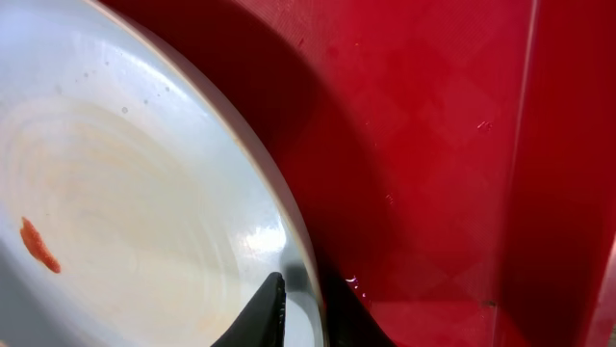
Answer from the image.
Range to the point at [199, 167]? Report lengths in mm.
93
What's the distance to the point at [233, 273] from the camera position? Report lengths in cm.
10.6
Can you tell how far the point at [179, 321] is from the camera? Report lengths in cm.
12.4
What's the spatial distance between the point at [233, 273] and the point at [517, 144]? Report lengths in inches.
3.5
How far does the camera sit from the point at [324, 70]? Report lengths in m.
0.073
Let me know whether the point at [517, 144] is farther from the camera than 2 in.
yes
